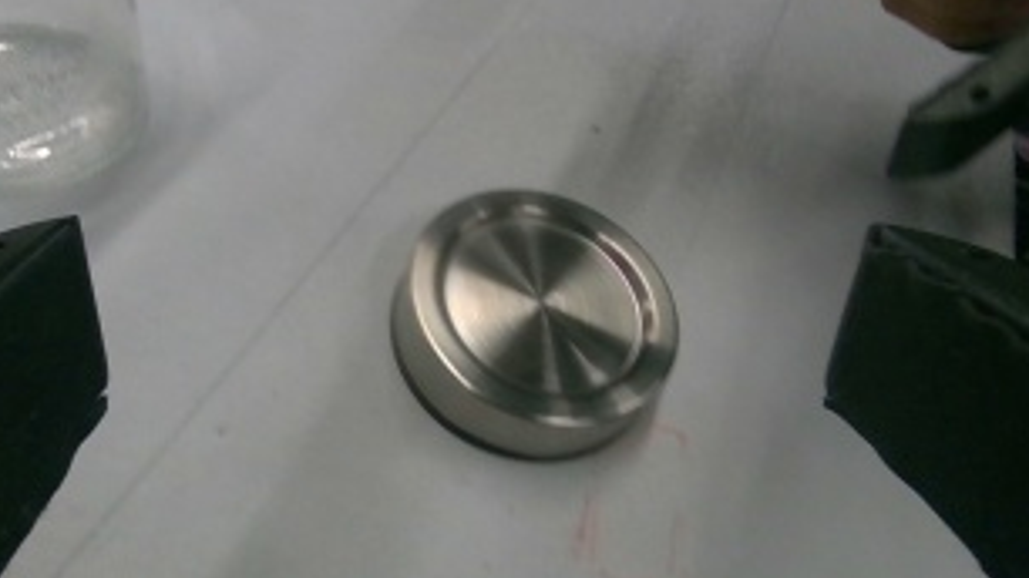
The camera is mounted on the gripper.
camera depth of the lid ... 7.2 inches
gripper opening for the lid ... 2.7 inches
